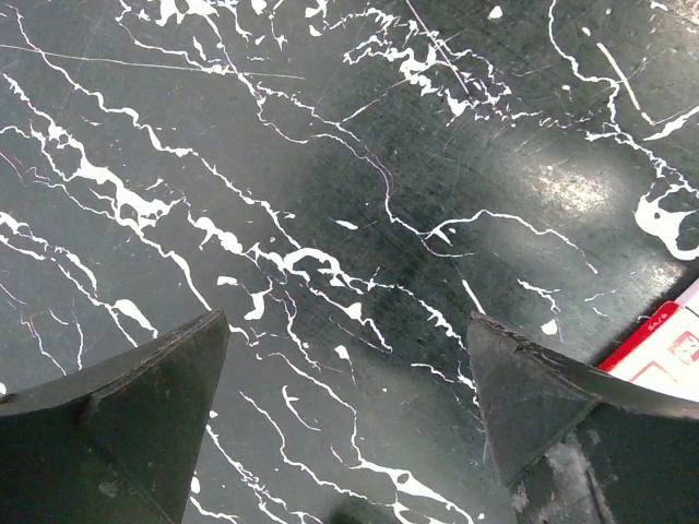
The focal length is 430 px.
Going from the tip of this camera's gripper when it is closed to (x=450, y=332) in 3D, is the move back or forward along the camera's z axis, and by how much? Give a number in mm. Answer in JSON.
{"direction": "forward", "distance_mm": 35}

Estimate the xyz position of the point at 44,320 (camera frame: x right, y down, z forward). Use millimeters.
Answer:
(-185, 33, 254)

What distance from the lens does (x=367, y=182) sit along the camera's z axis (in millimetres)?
187

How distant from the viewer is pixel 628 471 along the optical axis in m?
0.063

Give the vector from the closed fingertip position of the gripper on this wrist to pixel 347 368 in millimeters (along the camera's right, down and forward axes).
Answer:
(0, 29, 51)

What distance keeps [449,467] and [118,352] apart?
0.188 meters

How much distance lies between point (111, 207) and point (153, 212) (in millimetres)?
28

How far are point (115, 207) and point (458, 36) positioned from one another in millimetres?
190

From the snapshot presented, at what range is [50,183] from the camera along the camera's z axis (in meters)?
0.240

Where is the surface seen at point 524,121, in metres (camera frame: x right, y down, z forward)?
(0.068, -0.057, 0.166)

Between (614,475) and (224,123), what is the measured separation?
0.199m

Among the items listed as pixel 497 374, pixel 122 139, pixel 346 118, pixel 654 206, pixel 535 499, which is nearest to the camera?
pixel 535 499

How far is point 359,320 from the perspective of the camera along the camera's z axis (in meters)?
0.196

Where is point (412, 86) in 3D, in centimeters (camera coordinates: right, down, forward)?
(2.5, -7.5, 17.6)

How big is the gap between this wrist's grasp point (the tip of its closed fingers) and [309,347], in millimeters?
62

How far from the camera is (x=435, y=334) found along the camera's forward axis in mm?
186

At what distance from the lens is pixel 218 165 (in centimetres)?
20.7

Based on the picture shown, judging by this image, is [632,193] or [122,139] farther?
[122,139]

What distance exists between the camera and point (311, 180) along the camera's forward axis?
0.637ft

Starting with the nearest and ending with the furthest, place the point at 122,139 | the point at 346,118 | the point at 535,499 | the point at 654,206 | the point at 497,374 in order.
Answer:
1. the point at 535,499
2. the point at 497,374
3. the point at 654,206
4. the point at 346,118
5. the point at 122,139

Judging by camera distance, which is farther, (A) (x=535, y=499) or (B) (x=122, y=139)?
(B) (x=122, y=139)

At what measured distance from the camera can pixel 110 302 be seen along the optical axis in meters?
0.238

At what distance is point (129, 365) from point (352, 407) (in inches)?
5.04

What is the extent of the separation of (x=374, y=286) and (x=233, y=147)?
0.095 m

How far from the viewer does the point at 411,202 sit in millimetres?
182

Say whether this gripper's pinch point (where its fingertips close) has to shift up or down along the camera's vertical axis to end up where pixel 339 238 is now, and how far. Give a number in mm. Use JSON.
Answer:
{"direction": "up", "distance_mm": 32}
